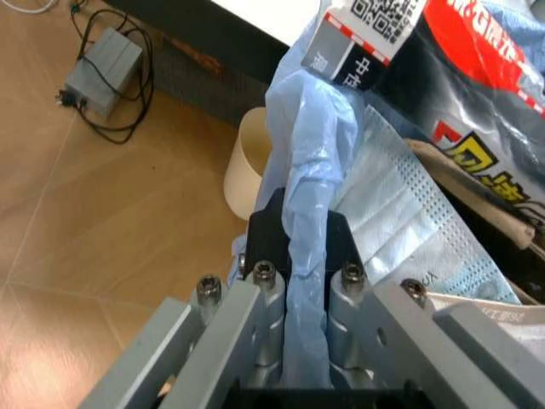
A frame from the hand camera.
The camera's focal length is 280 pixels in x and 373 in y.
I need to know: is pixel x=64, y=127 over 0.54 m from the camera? yes
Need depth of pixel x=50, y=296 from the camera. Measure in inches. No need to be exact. 27 in
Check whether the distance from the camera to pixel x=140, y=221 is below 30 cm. no
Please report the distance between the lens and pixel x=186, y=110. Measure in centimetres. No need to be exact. 105 cm
